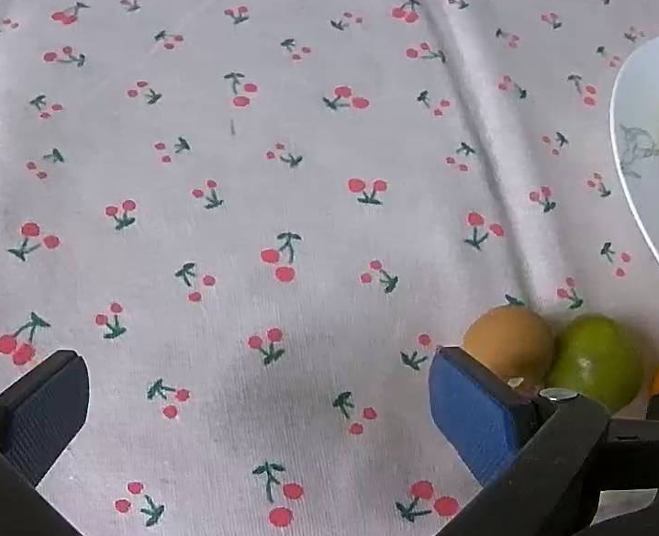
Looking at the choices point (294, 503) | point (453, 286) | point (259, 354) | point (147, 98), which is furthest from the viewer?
point (147, 98)

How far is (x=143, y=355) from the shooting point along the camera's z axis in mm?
199

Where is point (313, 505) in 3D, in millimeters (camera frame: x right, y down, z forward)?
(-3, 66, 182)

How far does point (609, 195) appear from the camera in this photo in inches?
10.08

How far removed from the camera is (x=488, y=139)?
264 millimetres

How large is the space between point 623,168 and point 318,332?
132 millimetres

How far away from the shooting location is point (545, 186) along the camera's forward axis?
0.252 metres

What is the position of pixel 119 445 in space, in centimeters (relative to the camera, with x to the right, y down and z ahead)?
(-5.8, 5.1, 18.3)

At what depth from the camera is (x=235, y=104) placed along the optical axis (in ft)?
0.838

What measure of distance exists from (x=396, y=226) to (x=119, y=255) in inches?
3.68

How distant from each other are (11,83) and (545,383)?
8.82 inches

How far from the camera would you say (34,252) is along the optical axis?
209 millimetres

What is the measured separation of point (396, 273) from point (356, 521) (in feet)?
0.273

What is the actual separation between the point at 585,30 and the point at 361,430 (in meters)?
0.229

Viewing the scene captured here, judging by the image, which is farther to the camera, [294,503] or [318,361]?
[318,361]

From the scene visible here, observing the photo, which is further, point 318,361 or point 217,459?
point 318,361

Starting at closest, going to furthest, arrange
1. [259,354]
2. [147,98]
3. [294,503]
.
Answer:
[294,503] < [259,354] < [147,98]

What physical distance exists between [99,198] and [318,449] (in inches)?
4.40

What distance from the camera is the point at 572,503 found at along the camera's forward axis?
0.081m

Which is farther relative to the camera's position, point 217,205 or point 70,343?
point 217,205

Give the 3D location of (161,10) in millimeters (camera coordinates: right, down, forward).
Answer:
(-73, -112, 279)

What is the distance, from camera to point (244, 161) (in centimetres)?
24.1

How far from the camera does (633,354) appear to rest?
19.5 cm
